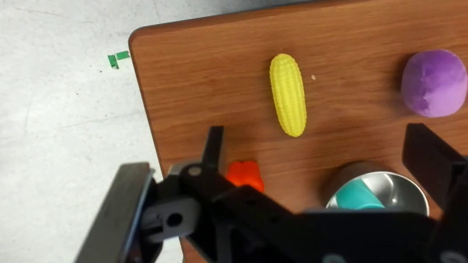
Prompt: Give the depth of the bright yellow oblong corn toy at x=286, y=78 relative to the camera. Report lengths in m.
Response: About 0.340 m.

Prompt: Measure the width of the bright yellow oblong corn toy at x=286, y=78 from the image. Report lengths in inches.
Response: My estimate is 1.3 in.

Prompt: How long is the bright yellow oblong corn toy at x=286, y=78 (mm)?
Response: I'd say 93 mm.

